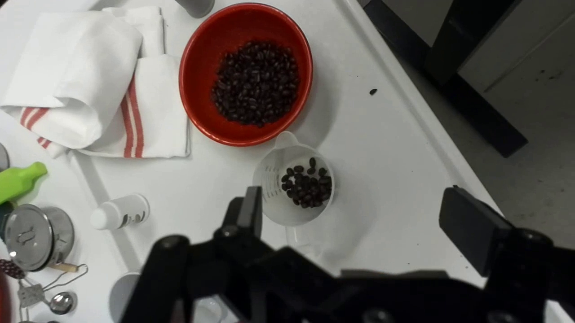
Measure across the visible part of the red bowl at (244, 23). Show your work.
True size ≈ 16.2 cm
Opposite edges: (194, 125), (296, 23)
Apparent size = √((296 - 194)² + (125 - 23)²) = 144 px
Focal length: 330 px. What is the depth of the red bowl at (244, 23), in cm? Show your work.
Distance = focal length × true size / apparent size = 330 × 16.2 / 144 = 37.1 cm
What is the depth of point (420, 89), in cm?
106.6
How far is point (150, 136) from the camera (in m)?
0.46
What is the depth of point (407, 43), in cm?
103.2
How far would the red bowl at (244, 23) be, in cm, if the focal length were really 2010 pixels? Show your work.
Distance = focal length × true size / apparent size = 2010 × 16.2 / 144 = 226.1 cm
